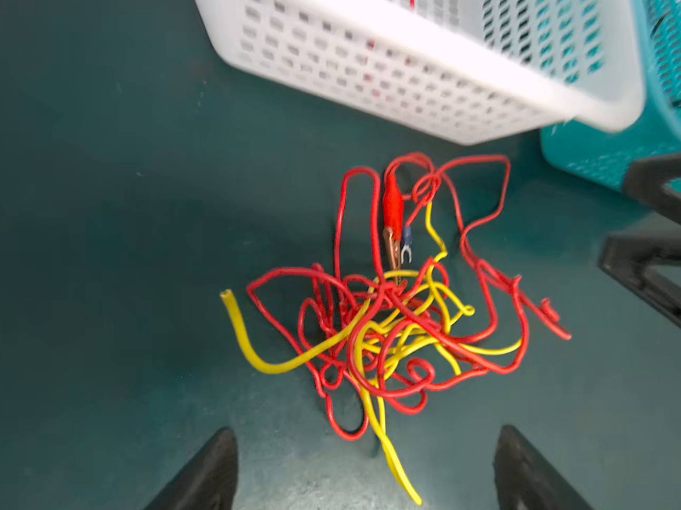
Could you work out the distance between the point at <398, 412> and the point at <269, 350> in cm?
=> I get 8.4 centimeters.
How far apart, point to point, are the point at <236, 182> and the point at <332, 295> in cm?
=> Straight line: 8.0 centimeters.
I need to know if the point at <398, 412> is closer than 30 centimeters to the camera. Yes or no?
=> Yes
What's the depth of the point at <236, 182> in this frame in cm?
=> I'd estimate 20.1 centimeters.
